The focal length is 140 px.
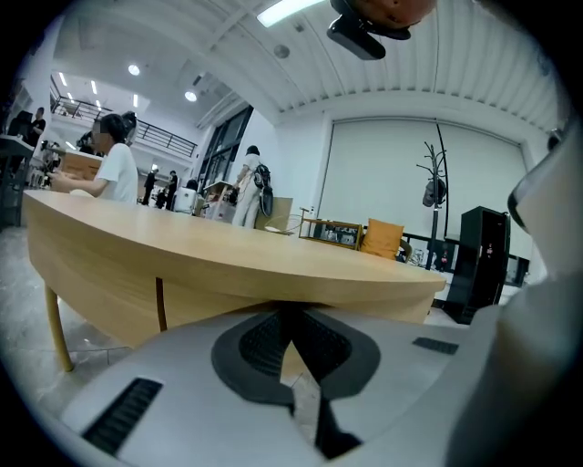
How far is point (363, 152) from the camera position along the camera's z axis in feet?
5.794

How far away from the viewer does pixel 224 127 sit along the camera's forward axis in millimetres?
4438

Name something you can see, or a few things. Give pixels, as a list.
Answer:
- coat stand [436, 191]

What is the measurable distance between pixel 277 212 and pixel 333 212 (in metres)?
0.886

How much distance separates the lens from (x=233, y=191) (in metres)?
2.124

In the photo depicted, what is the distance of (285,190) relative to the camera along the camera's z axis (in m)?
2.200

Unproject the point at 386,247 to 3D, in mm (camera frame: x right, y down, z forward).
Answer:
(948, 138, 1206)

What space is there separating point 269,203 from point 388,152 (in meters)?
1.985

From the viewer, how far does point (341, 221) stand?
1881 mm

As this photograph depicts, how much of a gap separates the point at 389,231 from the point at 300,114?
258.5cm

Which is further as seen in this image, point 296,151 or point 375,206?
point 296,151

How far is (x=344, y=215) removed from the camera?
1.860 meters

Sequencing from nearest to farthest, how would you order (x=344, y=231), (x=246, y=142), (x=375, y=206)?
(x=375, y=206)
(x=344, y=231)
(x=246, y=142)

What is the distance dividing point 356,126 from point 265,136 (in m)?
1.880

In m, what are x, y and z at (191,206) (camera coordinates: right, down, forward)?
(-1.674, -0.459, 2.021)

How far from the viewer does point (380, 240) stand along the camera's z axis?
126.4cm

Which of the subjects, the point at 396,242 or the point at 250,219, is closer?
the point at 396,242

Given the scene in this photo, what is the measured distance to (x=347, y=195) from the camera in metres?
1.861
